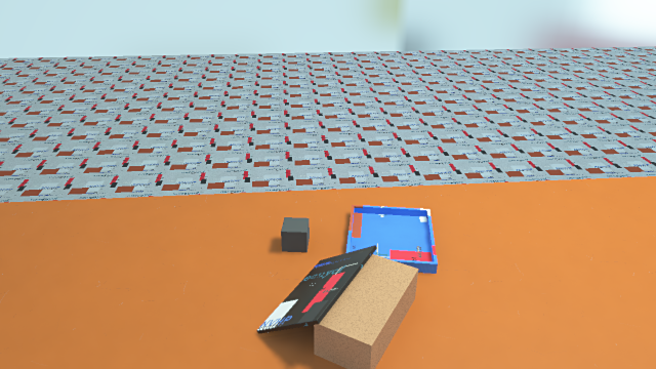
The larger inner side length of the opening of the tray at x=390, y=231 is 12.6cm.
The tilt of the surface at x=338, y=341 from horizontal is 90 degrees.
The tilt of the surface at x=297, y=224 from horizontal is 0 degrees.
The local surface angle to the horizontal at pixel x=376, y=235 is 0 degrees.
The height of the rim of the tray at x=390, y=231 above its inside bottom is 1.2cm.
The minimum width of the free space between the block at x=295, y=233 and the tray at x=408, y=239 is 5.4cm.
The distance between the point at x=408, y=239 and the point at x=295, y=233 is 16.3cm.
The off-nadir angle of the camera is 61 degrees.
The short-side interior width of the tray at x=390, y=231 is 11.1cm.
